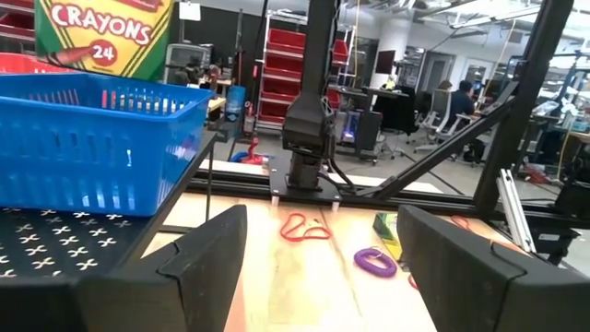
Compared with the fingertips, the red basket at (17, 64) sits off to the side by 0.307 m to the left.
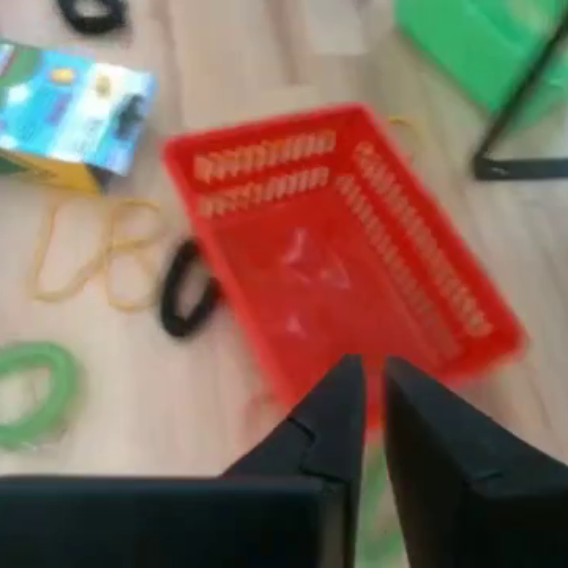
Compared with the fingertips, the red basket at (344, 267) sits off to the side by 0.004 m to the left.
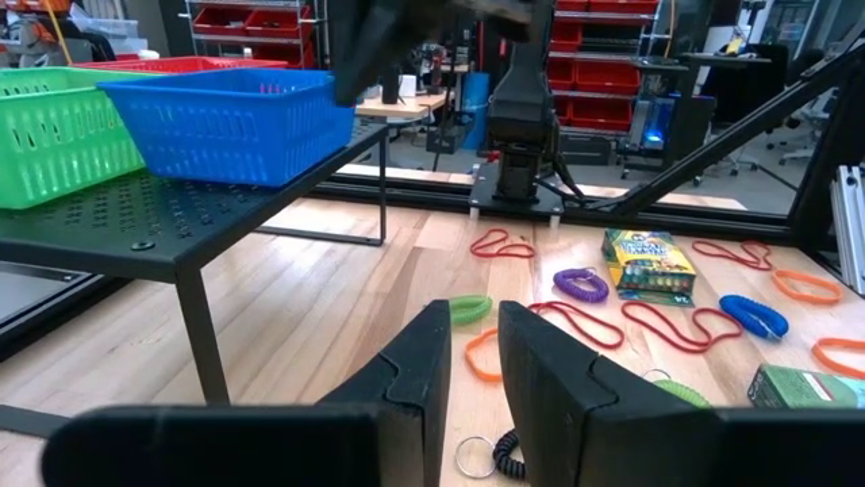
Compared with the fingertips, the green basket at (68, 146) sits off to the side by 0.211 m to the left.
